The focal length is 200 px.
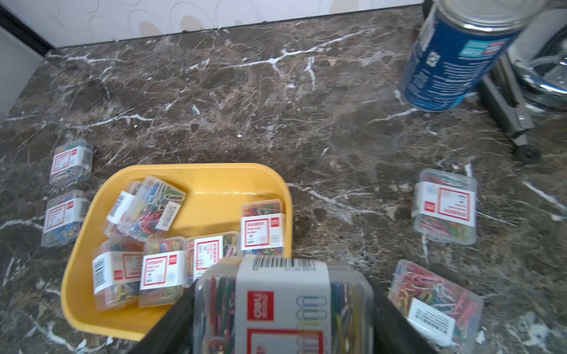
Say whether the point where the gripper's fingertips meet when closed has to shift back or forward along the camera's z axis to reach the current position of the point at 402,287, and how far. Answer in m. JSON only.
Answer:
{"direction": "forward", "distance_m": 0.104}

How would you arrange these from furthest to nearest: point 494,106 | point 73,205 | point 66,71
point 66,71, point 73,205, point 494,106

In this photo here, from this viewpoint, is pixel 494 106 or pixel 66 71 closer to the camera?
pixel 494 106

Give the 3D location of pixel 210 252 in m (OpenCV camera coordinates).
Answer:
(-0.084, 0.083, 0.231)

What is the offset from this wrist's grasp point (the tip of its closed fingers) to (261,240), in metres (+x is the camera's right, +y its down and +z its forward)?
(-0.025, 0.017, 0.130)

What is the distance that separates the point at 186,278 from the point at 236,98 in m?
0.266

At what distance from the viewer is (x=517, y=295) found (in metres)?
0.195

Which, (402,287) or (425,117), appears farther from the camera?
(425,117)

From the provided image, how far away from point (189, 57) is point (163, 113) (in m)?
0.126

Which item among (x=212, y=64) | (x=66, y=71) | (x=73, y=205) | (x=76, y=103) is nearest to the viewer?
(x=73, y=205)

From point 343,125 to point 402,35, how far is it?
19.0 cm

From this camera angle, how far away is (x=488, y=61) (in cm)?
20.3

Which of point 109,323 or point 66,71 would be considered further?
point 66,71

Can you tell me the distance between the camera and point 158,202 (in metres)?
0.255

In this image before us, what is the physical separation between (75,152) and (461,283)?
0.565m

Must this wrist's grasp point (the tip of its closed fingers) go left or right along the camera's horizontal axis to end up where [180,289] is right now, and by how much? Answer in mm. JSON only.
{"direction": "left", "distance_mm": 117}

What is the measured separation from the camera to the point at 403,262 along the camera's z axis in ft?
0.694

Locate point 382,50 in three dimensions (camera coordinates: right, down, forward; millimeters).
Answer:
(165, -194, 327)

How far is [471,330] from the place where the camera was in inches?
6.92

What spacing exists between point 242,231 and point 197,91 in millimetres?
268

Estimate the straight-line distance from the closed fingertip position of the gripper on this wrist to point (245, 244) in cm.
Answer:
14.0

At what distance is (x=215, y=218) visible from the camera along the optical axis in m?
0.271

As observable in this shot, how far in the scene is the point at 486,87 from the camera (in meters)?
0.256

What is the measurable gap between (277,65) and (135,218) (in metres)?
0.308

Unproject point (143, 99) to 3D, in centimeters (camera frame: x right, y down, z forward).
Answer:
(-27.0, -13.9, 38.4)

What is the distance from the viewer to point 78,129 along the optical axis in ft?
1.267

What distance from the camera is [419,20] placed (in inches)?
13.19
